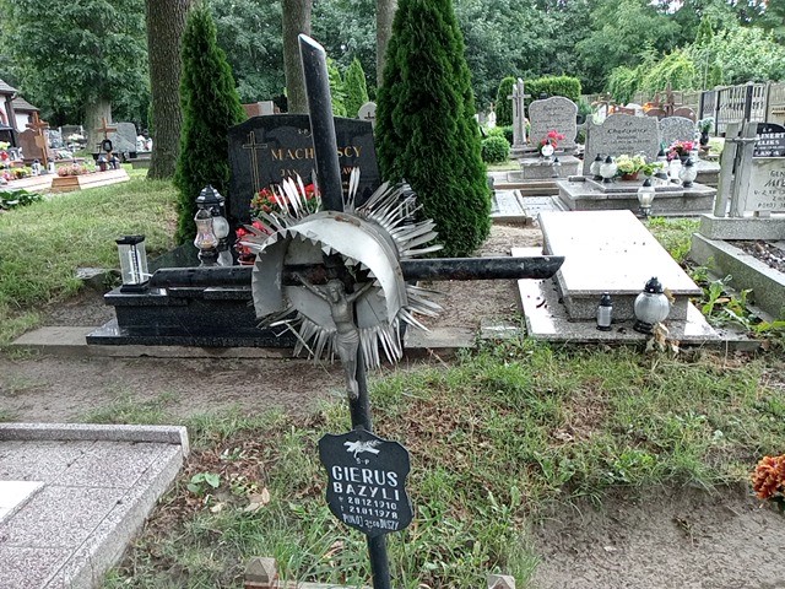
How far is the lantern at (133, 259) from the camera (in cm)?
360.0
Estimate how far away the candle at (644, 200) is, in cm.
640.0
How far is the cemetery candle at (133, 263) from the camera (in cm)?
360.0
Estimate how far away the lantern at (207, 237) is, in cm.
395.0
